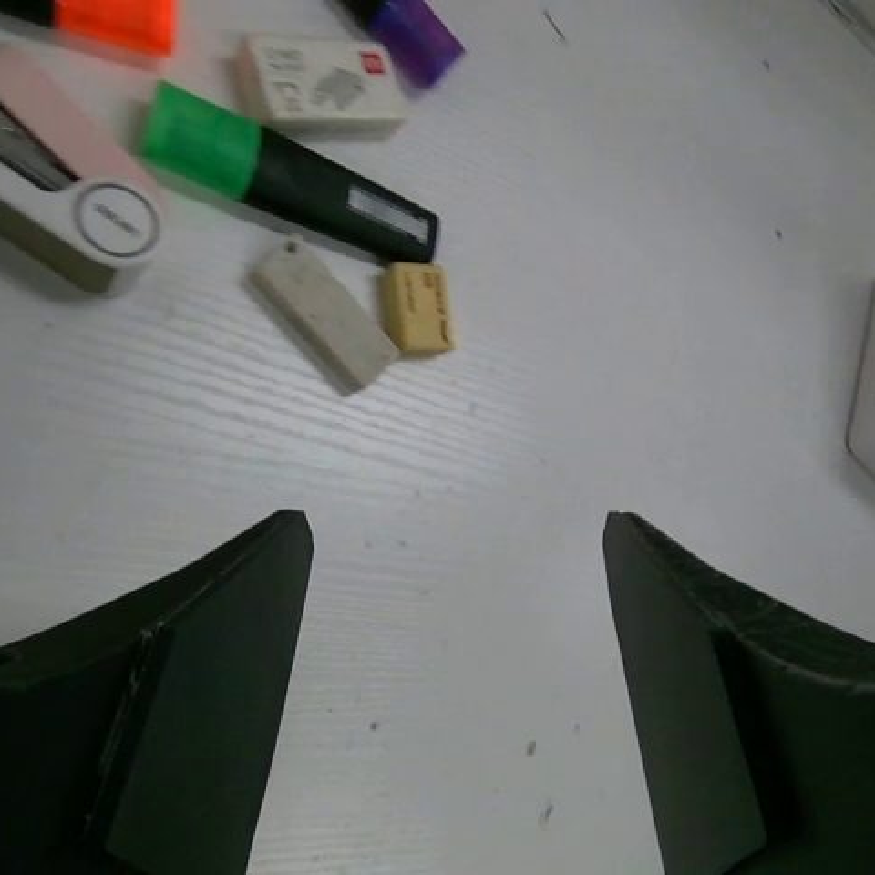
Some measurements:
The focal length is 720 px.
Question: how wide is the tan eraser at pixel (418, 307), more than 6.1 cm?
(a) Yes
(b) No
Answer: b

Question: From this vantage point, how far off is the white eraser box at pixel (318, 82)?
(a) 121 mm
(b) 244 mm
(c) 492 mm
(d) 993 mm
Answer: b

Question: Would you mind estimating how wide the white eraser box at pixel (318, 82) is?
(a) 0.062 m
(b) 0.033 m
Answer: b

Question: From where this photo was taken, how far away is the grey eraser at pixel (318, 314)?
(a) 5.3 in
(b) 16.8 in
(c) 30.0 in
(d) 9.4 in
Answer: d

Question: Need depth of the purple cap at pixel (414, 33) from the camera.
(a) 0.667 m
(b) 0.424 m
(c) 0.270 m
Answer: c

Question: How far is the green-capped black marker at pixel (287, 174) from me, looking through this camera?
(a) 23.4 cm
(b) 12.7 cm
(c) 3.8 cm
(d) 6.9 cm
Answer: a

